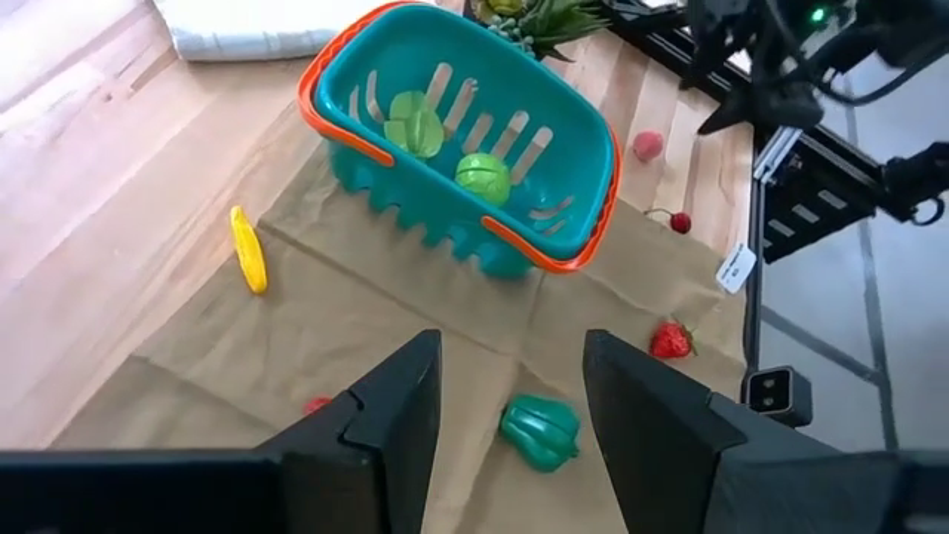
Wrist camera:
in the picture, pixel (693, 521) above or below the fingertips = Below.
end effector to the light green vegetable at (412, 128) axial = 31.3 centimeters.
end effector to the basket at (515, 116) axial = 35.5 centimeters.
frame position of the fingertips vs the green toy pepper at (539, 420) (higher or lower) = Higher.
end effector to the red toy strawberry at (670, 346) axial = 28.2 centimeters.
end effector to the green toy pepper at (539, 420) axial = 18.7 centimeters.
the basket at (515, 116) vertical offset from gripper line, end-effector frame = Up by 3.9 centimeters.
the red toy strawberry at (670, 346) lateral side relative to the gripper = Right.
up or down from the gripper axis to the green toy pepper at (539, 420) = Down.
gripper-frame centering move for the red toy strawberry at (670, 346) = Right by 16.1 centimeters, then down by 15.2 centimeters.
